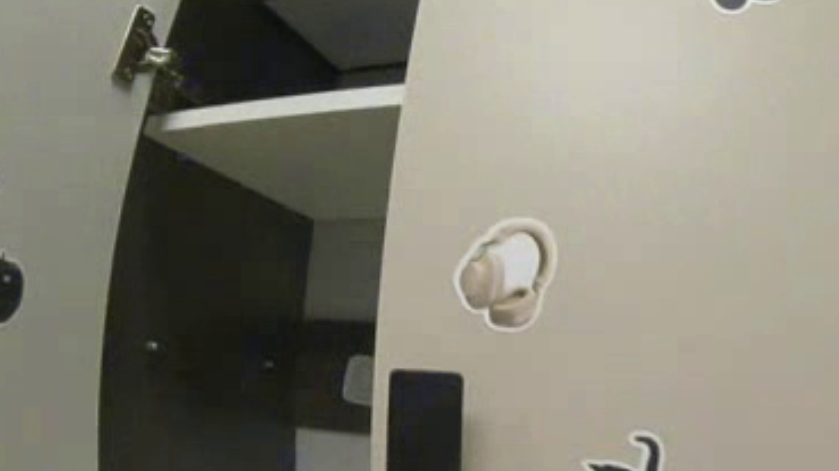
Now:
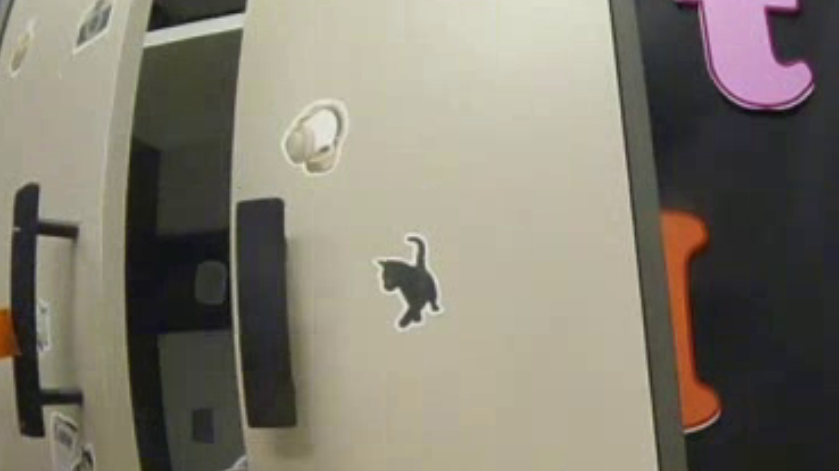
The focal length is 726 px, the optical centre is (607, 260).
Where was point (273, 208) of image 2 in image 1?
[441, 388]
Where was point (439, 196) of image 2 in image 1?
[680, 386]
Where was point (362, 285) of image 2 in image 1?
out of view
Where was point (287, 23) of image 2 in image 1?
[471, 108]
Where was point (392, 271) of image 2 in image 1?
out of view
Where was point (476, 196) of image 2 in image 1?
[732, 390]
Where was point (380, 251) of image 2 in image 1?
[589, 454]
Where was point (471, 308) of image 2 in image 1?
out of view
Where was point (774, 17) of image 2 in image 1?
out of view
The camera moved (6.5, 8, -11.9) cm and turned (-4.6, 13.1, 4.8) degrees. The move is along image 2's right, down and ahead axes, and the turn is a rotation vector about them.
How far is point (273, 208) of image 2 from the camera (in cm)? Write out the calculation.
In image 1: (441, 388)
Lens distortion: too large to triangulate
Depth by eye: about 39.0 cm
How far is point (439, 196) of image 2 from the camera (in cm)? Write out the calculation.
In image 1: (680, 386)
Lens distortion: too large to triangulate
Depth by eye: about 42.7 cm
